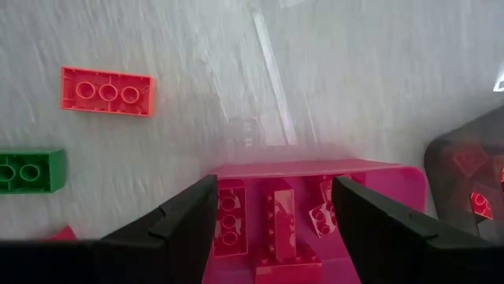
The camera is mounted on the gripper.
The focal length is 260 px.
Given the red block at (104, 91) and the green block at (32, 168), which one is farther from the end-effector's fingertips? the green block
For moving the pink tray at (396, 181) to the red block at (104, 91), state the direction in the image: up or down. up
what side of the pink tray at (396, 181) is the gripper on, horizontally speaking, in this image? left
